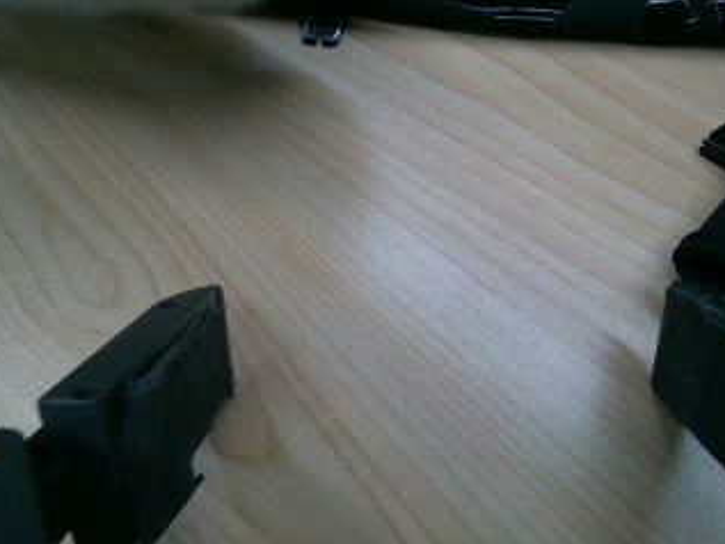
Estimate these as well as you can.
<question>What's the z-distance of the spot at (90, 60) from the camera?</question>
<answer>Around 15.2 cm.</answer>
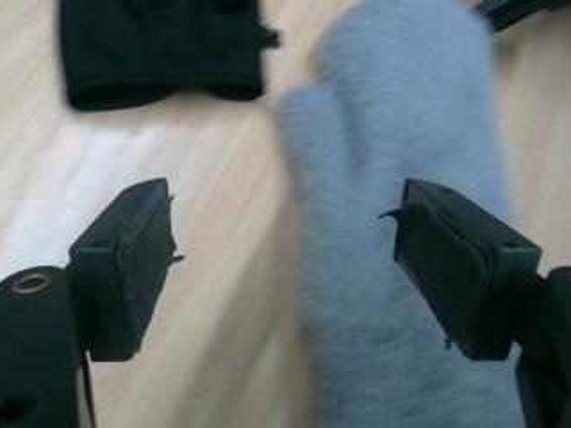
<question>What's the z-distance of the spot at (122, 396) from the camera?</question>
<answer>Around 13.2 cm.</answer>
